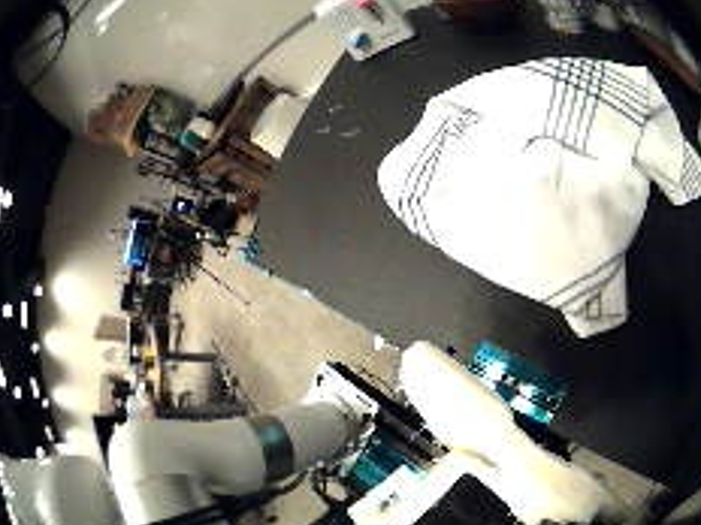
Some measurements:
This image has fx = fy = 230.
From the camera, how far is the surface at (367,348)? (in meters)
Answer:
1.097 m.
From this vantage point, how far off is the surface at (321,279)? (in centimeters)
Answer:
34.3 cm.
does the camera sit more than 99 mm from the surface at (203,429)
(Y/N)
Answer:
Y.
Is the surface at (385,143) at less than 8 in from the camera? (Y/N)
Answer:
N.
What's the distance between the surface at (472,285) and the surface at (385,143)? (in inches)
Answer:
10.1 in.
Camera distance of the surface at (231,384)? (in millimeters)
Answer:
1732 mm.
